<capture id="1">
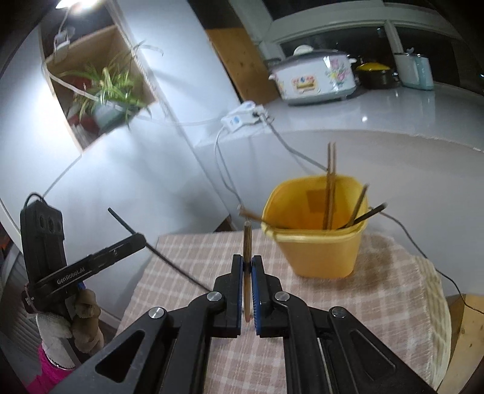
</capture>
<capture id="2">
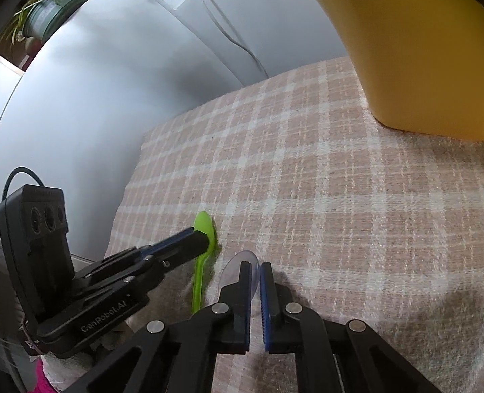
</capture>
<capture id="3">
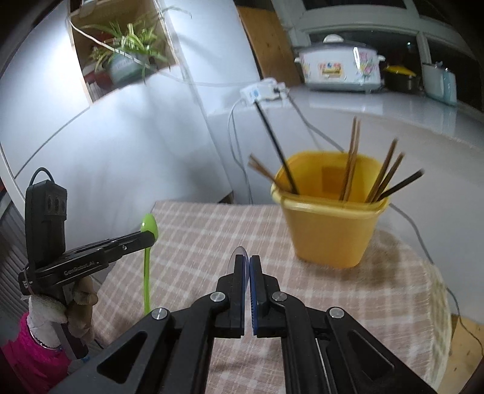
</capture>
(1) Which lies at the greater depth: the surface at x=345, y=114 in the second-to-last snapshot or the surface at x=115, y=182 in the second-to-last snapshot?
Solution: The surface at x=115, y=182 in the second-to-last snapshot is further away.
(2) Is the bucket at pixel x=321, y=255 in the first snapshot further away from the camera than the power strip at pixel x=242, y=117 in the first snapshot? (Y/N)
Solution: N
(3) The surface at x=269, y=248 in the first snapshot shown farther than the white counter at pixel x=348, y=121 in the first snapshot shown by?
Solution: Estimated 4.0 inches.
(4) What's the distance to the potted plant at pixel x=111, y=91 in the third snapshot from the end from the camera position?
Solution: About 10.0 inches.
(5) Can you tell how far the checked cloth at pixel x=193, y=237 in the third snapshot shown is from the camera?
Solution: Estimated at 15.6 inches.
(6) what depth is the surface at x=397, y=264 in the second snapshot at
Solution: Approximately 3.0 inches.
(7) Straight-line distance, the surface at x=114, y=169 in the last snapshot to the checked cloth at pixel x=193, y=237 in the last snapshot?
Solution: That's roughly 11.9 inches.
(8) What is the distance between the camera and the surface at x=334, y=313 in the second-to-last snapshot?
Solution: I'd say 3.3 inches.
